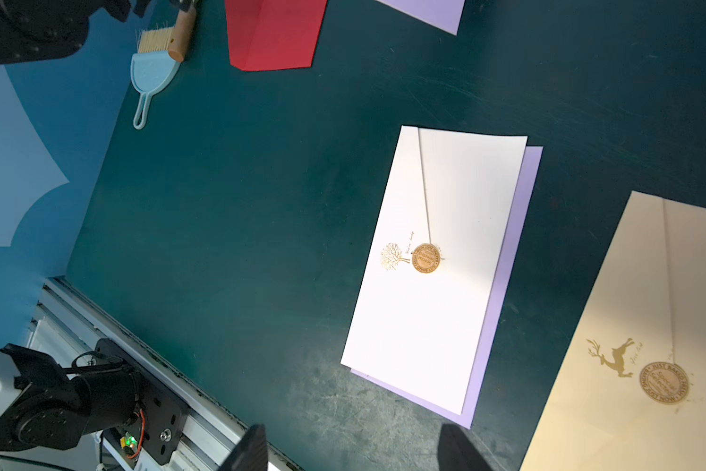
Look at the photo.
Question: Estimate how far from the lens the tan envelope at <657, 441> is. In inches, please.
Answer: about 8.3in

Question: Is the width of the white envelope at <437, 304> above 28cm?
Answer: no

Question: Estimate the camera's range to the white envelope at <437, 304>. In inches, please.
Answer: about 11.0in

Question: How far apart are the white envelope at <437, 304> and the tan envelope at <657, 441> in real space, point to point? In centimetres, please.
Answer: about 16.3cm

